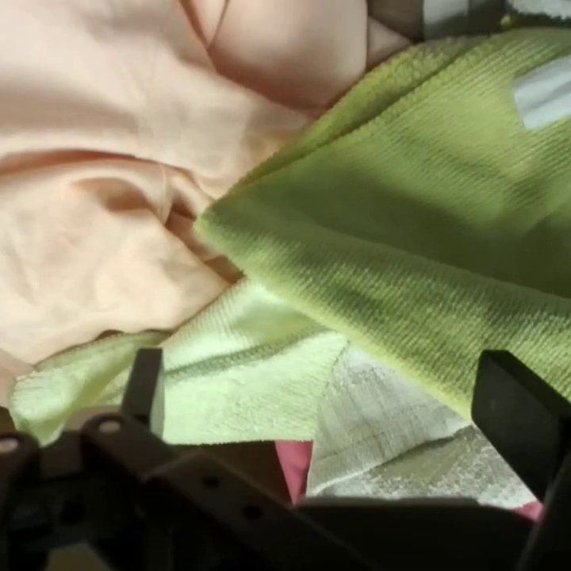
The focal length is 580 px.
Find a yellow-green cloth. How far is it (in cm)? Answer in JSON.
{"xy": [457, 232], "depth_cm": 20.6}
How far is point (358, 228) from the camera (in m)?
0.204
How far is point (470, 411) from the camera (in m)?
0.164
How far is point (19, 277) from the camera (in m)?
0.219
